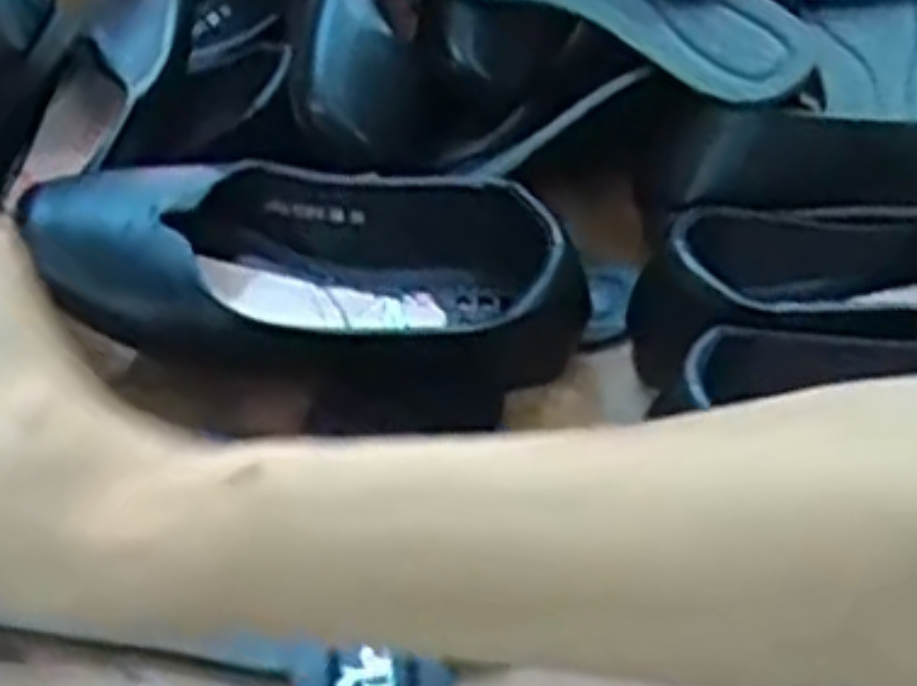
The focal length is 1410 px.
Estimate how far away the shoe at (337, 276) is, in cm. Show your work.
Opposite edges: (28, 250), (588, 294)
True span parallel to the image plane ~ 23.3 cm
Span in pixels = sqrt((588 - 28)**2 + (294 - 250)**2) = 562 px
Depth = focal length * true span / span in pixels = 1410 * 23.3 / 562 = 58.5 cm
